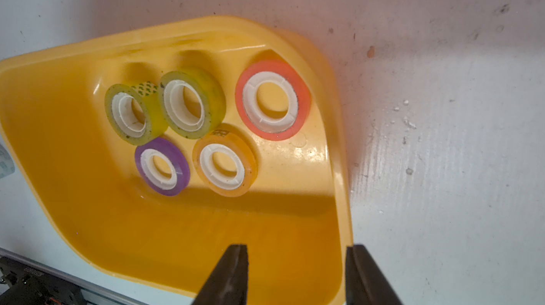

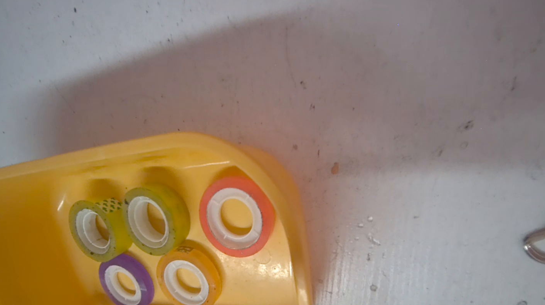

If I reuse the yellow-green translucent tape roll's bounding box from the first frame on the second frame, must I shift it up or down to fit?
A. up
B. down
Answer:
B.
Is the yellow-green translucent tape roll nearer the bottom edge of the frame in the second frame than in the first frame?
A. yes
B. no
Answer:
A.
